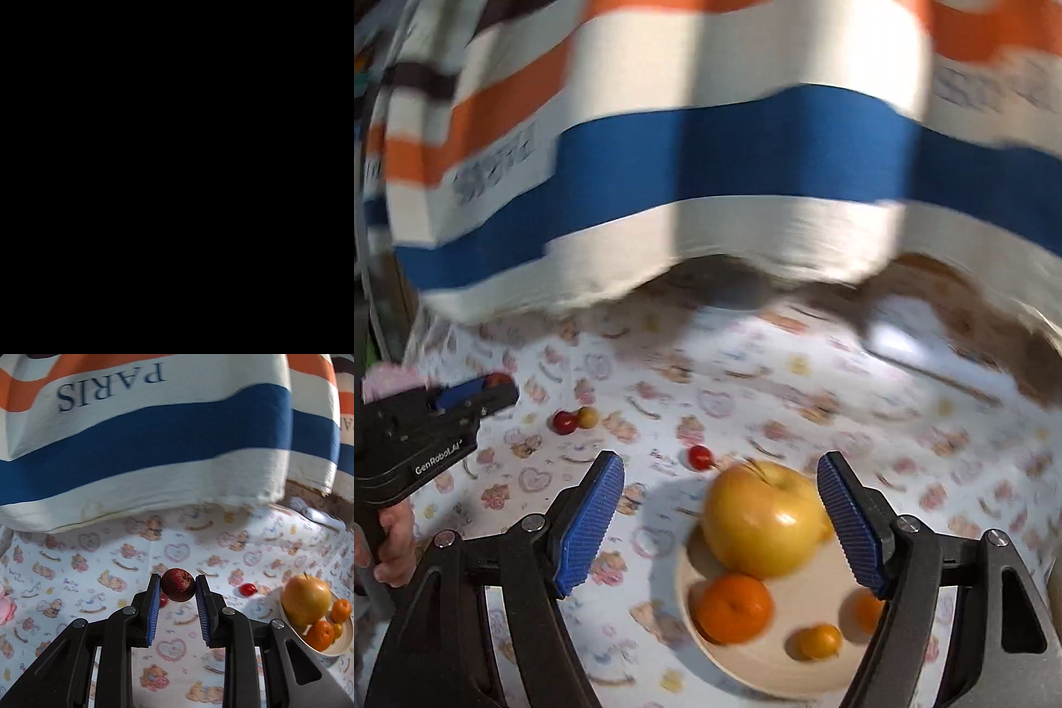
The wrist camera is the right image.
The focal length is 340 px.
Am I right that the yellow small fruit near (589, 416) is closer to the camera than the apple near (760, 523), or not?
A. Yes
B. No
B. No
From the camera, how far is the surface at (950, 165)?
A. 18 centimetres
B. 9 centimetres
A. 18 centimetres
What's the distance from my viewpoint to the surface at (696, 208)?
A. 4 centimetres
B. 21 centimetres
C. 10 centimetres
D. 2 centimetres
B. 21 centimetres
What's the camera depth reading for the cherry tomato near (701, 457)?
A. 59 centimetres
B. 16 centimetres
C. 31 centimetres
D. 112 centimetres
C. 31 centimetres
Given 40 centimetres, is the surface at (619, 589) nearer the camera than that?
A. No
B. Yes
B. Yes
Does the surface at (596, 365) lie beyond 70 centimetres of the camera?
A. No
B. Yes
A. No
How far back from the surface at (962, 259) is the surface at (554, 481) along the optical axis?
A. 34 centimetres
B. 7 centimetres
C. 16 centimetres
B. 7 centimetres
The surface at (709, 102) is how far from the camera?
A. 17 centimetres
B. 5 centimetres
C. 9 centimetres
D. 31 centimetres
A. 17 centimetres
